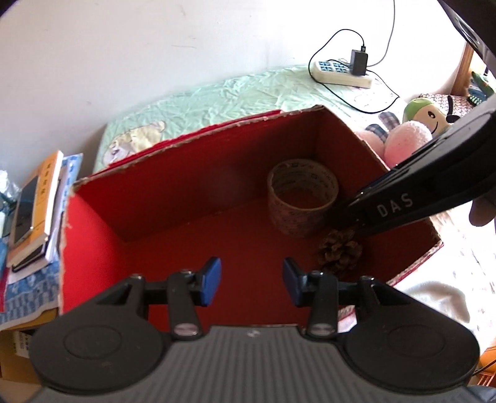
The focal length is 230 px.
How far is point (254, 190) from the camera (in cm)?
30.7
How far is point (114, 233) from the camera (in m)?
0.264
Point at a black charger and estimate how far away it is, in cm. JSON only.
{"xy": [358, 63], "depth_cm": 46.5}
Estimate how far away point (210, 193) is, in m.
0.281
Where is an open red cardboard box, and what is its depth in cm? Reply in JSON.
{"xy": [92, 223], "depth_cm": 21.3}
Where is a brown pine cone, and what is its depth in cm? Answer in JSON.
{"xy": [339, 251], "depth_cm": 22.9}
